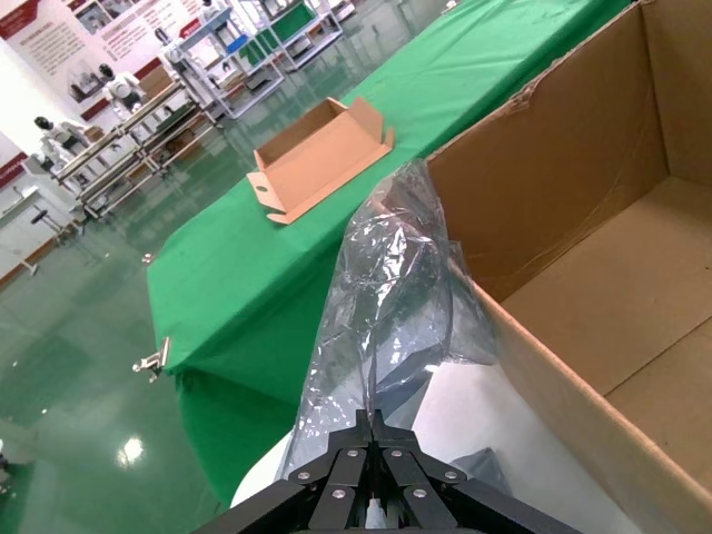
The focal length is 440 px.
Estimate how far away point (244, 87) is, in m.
6.89
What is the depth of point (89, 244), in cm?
597.0
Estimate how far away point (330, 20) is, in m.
6.96
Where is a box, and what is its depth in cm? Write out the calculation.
Pixel: (335, 141)
Edges: (257, 198), (377, 111)
Span in the image = √((377 − 257)² + (198 − 111)²) = 148 px
Real span ≈ 29.6 cm
Depth = focal length × real span ÷ span in the image = 440 × 29.6 ÷ 148 = 88.0 cm
